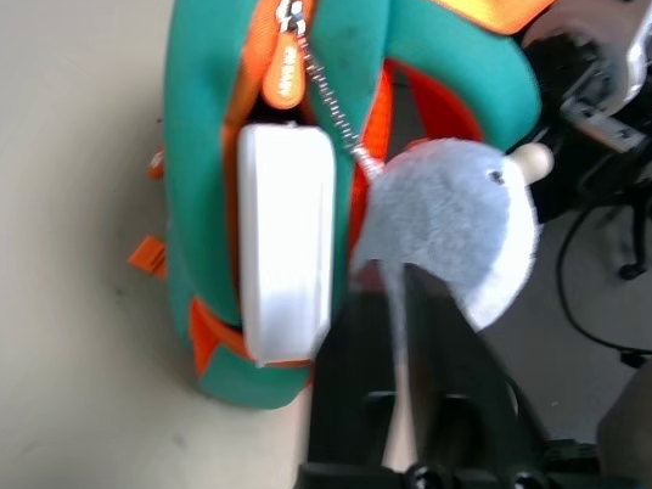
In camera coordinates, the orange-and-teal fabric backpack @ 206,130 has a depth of 158 mm.
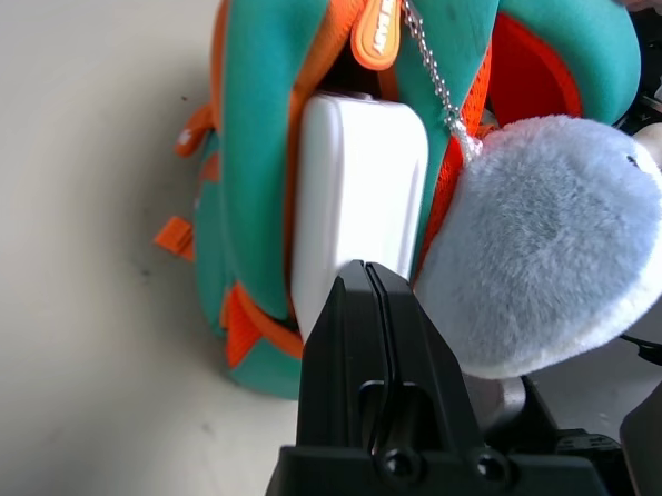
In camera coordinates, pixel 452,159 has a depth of 144 mm.
